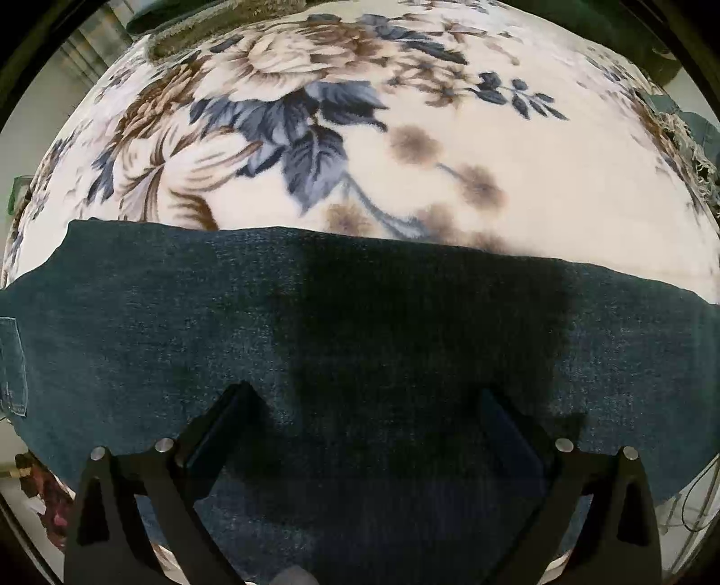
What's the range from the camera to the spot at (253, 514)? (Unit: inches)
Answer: 3.2 inches.
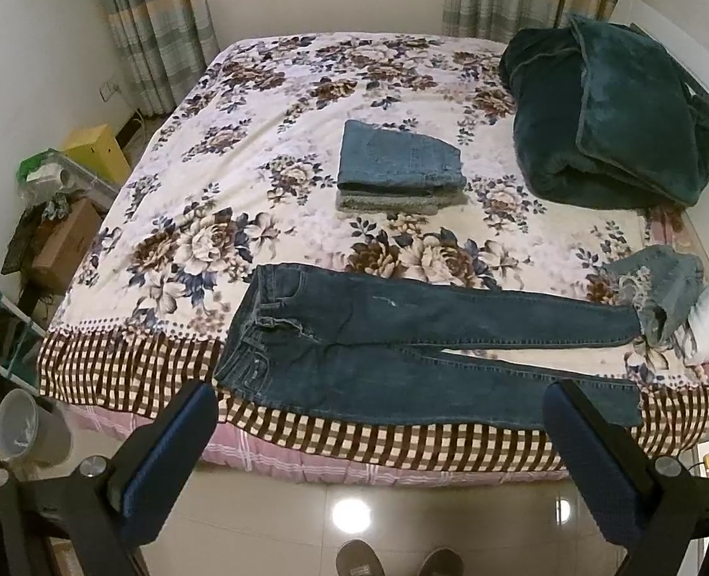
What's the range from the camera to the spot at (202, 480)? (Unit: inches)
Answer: 42.4 inches.
